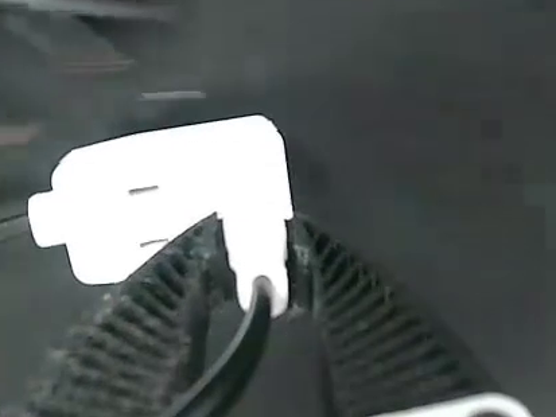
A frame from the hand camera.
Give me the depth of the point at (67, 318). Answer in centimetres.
approximately 16.2 centimetres
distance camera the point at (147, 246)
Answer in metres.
approximately 0.148 metres
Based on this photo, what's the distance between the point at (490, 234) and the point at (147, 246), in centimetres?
approximately 9.8 centimetres
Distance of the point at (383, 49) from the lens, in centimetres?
approximately 15.4 centimetres
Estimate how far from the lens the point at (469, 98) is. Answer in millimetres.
approximately 162 millimetres
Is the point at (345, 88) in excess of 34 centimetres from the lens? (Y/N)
N
